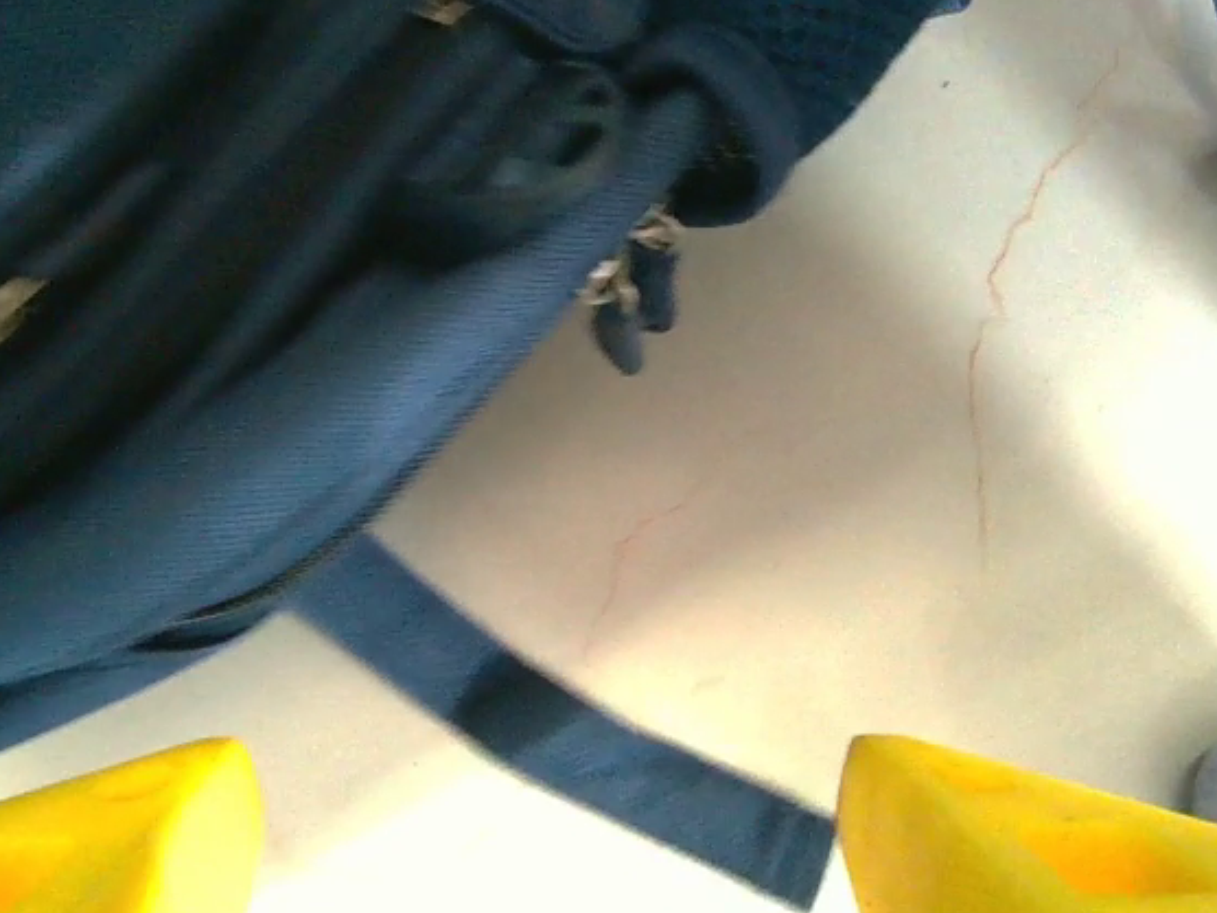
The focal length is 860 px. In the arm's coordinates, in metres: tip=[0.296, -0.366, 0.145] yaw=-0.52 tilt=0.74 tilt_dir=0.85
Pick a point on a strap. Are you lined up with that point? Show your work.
Strap: at (554, 727)
Going straight down, the gripper lands at: (461, 725)
Offset right in the image ≈ 0.022 m
Offset up in the image ≈ -0.001 m
Image right, in the arm's axes = (cos(yaw), sin(yaw)) = (cos(-0.52), sin(-0.52)) = (0.868, -0.497)
Image up, in the arm's axes = (-sin(yaw), cos(yaw)) = (0.497, 0.868)
Move = offset right × image right + offset up × image up = 0.022 × (0.868, -0.497) + (-0.001) × (0.497, 0.868) = (0.019, -0.012) m
New position = tip + move = (0.296, -0.366) + (0.019, -0.012) = (0.315, -0.378) m
Distance to move = √(0.019² + (-0.012)²) = 0.022 m
Lined up (within 0.02 m)? 0.022 ≥ 0.02, so no
